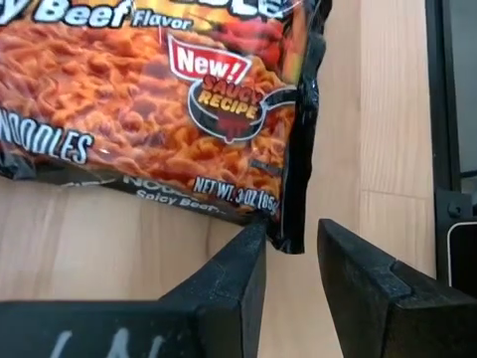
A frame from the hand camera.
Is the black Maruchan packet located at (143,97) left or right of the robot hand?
left
